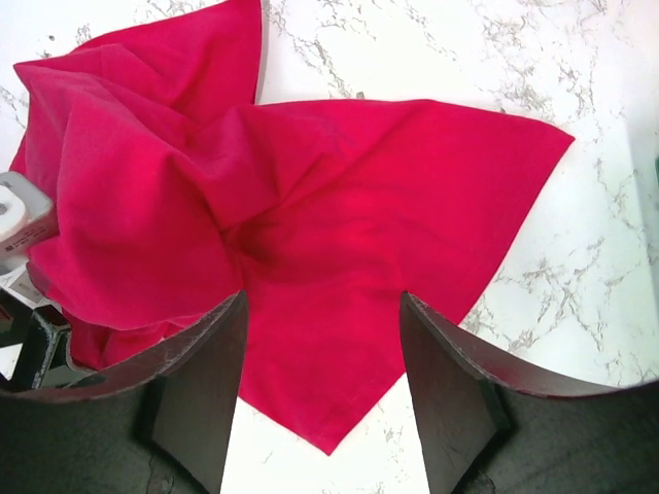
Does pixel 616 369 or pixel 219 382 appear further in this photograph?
pixel 616 369

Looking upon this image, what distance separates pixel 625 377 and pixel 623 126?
0.706ft

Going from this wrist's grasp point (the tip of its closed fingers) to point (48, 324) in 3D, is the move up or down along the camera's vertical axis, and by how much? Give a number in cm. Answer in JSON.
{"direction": "down", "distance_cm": 2.0}

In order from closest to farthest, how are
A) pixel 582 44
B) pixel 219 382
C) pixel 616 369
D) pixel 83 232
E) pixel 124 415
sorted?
pixel 124 415 → pixel 219 382 → pixel 83 232 → pixel 616 369 → pixel 582 44

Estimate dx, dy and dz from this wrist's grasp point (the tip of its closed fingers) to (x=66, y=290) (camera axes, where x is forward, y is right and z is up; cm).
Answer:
(8.5, -15.1, -0.4)

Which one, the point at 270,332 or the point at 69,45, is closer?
the point at 270,332

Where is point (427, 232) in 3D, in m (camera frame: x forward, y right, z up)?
(0.340, 0.085, 0.013)

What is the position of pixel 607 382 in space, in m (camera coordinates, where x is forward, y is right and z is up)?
(0.319, 0.224, -0.108)

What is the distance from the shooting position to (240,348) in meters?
0.135

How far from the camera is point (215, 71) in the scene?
0.364 m

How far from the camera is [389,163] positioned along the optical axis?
0.346m

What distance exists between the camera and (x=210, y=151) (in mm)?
330

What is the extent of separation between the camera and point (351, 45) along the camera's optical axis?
0.373 m

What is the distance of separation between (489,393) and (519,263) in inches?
11.79

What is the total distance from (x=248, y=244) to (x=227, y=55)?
6.98 inches

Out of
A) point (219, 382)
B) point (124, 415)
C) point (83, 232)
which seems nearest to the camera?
point (124, 415)

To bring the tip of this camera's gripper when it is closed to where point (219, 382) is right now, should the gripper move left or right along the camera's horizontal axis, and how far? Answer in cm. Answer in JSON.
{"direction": "left", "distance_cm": 2.8}

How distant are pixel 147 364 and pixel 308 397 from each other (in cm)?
25.6

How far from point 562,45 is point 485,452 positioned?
41.4 centimetres

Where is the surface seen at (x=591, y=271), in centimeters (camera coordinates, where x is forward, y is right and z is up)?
(33.3, 22.1, -1.9)

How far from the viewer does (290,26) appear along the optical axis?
0.379 metres

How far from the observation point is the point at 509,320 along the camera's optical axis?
1.081ft

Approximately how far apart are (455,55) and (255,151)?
0.676 feet

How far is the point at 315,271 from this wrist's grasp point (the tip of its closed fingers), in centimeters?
18.7

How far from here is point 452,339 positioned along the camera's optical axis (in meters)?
0.100

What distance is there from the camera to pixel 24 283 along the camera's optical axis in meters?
0.332

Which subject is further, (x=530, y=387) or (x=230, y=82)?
(x=230, y=82)
